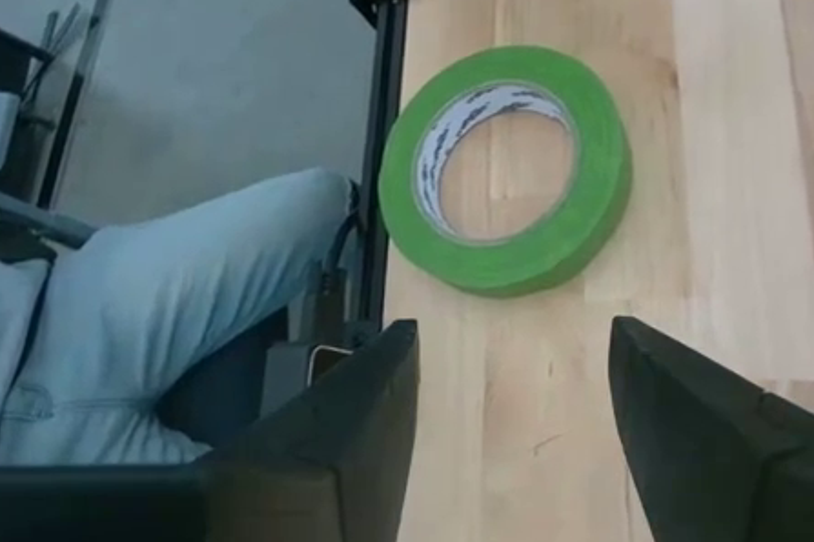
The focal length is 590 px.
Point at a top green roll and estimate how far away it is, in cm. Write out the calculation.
Position in the image: (523, 77)
Opposite edges: (382, 214), (623, 134)
Size in the image = √((623 − 382)² + (214 − 134)²) = 254 px
Actual size ≈ 11.9 cm
Depth = focal length × actual size ÷ size in the image = 590 × 11.9 ÷ 254 = 27.6 cm
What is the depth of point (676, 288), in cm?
25.0
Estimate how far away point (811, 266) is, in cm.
23.1
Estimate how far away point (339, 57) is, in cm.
156.6
